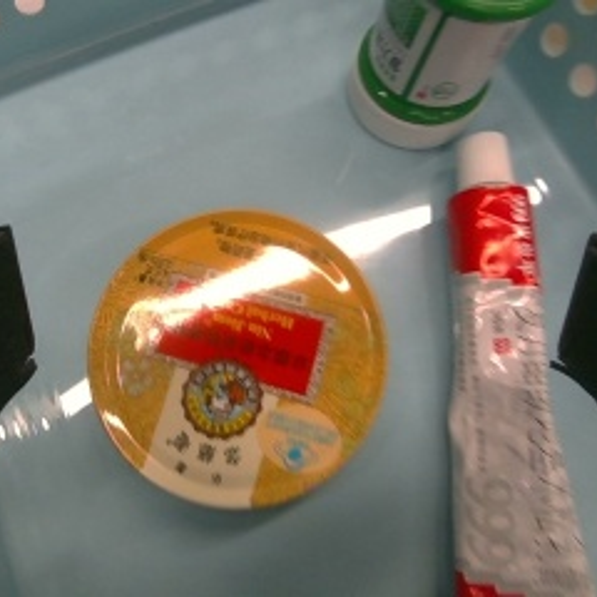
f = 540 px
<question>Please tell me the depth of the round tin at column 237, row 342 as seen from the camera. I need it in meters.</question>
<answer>Maybe 0.126 m.</answer>
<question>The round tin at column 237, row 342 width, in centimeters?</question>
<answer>Best guess: 6.8 cm.</answer>
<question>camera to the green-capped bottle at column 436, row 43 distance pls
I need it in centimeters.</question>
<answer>12.9 cm from the camera.</answer>
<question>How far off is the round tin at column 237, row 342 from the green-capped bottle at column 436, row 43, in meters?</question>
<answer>approx 0.086 m</answer>
